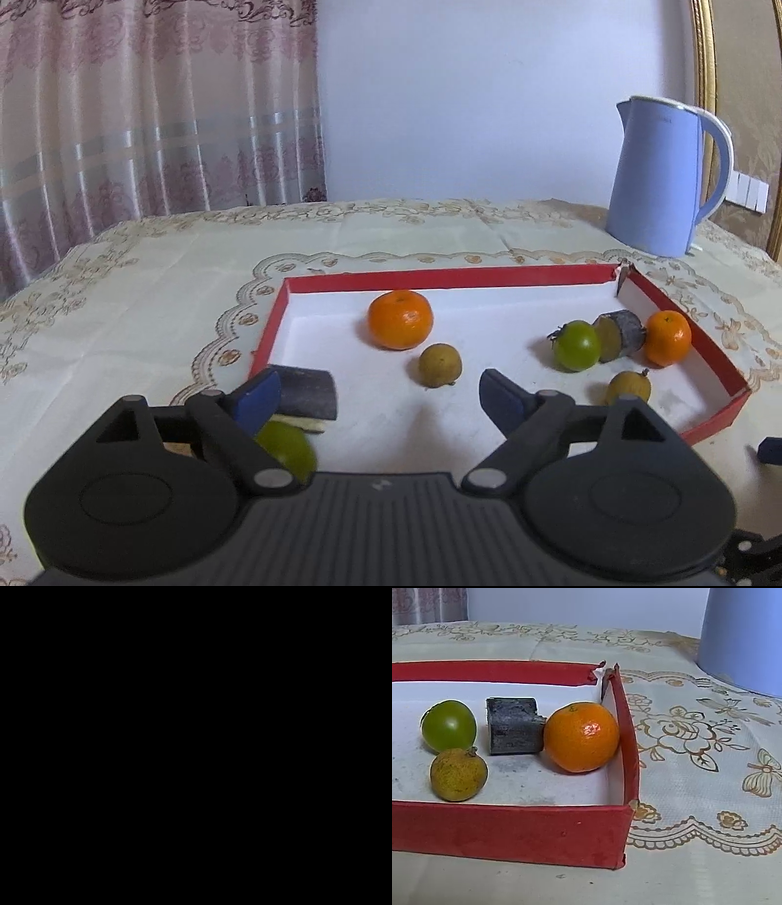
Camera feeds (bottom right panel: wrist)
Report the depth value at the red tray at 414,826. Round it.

16 centimetres

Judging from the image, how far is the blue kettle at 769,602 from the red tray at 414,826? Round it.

43 centimetres

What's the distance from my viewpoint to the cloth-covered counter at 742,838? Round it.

21 centimetres

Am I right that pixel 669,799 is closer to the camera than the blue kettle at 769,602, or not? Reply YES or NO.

YES

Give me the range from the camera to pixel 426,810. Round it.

16 centimetres

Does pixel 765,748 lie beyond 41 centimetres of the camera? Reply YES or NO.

NO

